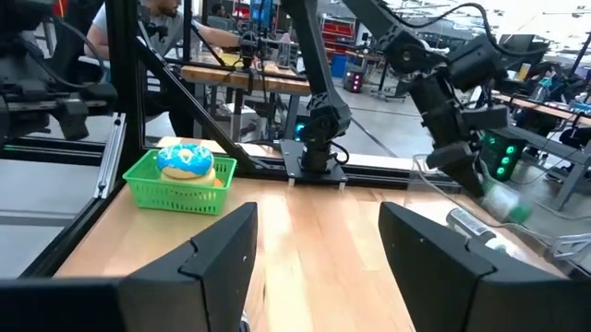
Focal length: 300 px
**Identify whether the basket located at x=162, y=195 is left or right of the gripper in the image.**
left

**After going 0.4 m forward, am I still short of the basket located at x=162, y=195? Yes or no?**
no

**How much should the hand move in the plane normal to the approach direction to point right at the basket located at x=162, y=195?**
0.201 m to the left, 0.140 m down

